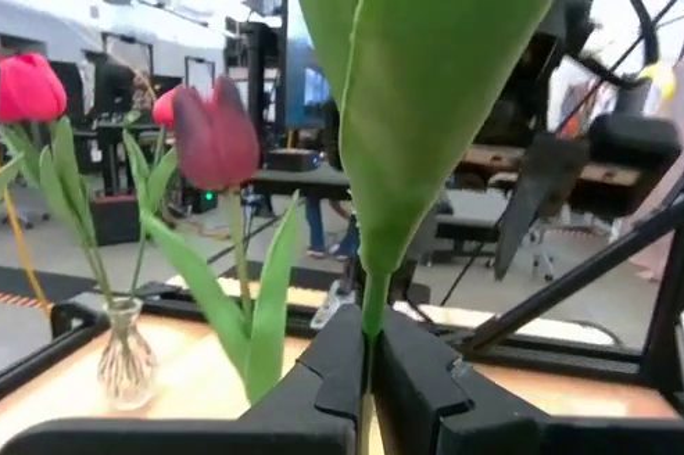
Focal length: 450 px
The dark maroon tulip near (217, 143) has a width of 0.034 m.
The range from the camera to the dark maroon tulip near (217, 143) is 0.191 m.
